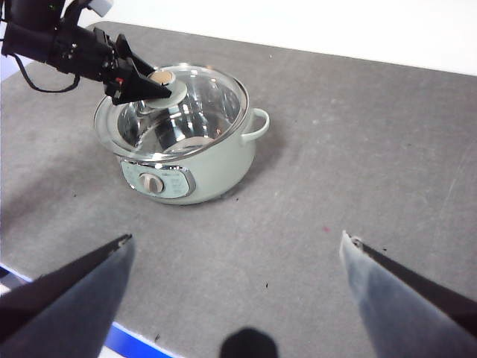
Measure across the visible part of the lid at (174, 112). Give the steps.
Actual size: about 23.5 cm
Opposite edges: (107, 147), (237, 81)
Size in pixels = sqrt((237 - 107)^2 + (147 - 81)^2) = 146 px
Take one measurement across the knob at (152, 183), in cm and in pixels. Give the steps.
Actual size: about 3.3 cm
Opposite edges: (141, 183), (162, 183)
Size in pixels = 162 - 141 = 21 px
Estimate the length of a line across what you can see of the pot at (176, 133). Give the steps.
Actual size: about 23.8 cm
Opposite edges: (123, 172), (246, 90)
Size in pixels = sqrt((246 - 123)^2 + (172 - 90)^2) = 148 px
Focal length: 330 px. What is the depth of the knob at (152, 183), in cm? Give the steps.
Depth = focal length * actual size / size in pixels = 330 * 3.3 / 21 = 51.9 cm
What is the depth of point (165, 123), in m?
0.625
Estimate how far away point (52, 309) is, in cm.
8.0
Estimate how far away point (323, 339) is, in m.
0.427
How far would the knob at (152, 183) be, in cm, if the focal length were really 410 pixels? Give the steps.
Depth = focal length * actual size / size in pixels = 410 * 3.3 / 21 = 64.4 cm
